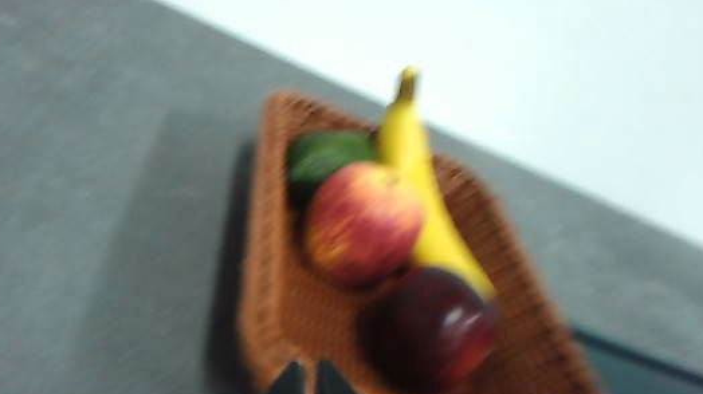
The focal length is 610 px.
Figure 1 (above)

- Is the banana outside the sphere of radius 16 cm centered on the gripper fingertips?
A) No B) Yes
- B) Yes
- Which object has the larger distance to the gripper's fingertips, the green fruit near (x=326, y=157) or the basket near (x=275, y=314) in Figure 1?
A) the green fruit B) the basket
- A) the green fruit
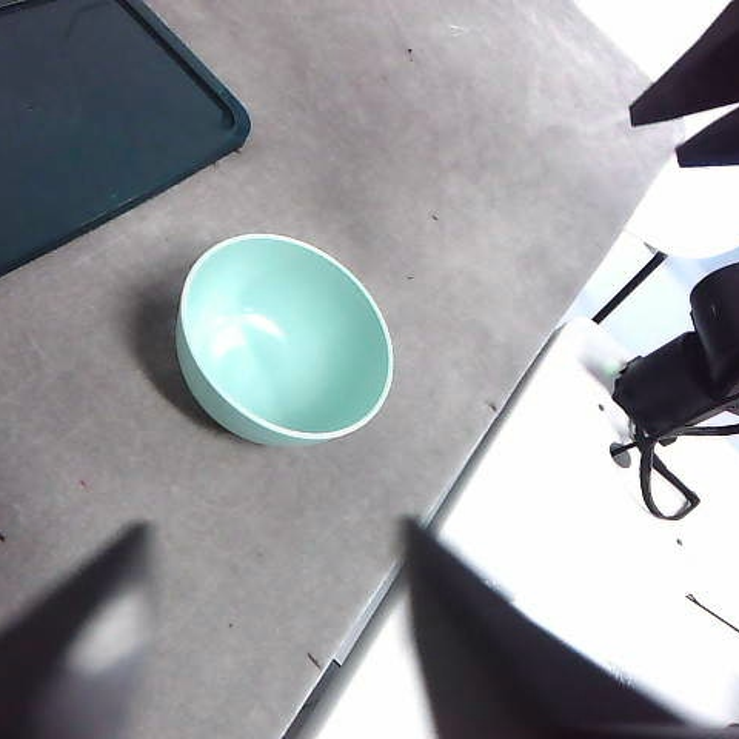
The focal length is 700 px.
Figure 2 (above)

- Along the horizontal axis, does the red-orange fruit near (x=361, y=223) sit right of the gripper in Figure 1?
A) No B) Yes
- B) Yes
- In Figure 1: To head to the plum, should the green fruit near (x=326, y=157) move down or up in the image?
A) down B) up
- A) down
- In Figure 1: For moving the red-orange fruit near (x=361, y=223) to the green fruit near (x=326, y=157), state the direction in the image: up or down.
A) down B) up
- B) up
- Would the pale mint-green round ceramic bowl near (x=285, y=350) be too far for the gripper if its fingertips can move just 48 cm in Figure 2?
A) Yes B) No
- B) No
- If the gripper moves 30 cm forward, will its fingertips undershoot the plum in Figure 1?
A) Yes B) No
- B) No
